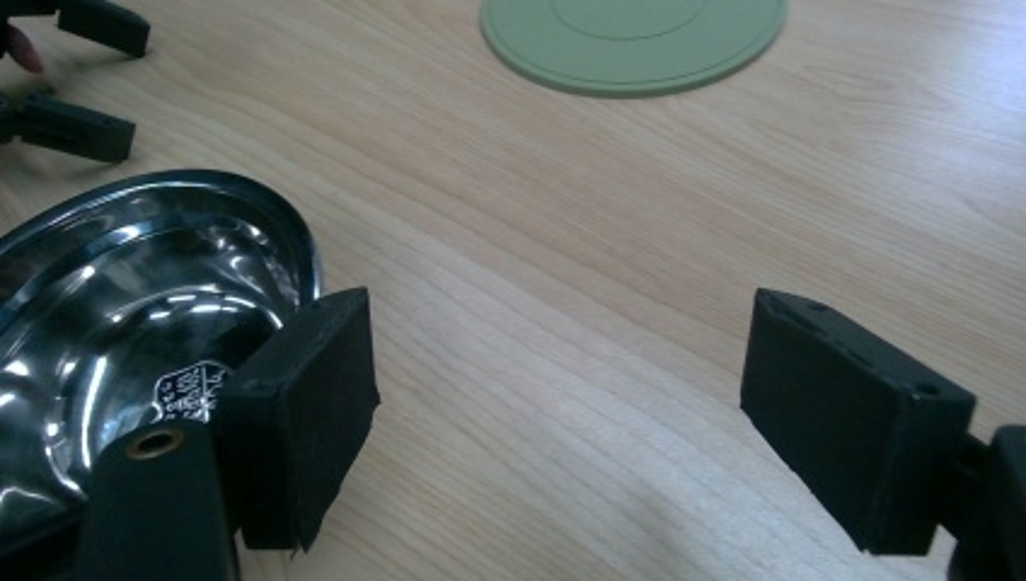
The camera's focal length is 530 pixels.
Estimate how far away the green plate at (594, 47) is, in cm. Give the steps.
True span ≈ 13.1 cm
Edge pixels: (494, 48), (763, 48)
Apparent span = 763 - 494 = 269 px
Depth = focal length * true span / apparent span = 530 * 13.1 / 269 = 25.8 cm
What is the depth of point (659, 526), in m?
0.150
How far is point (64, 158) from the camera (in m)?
0.273
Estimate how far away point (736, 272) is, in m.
0.191
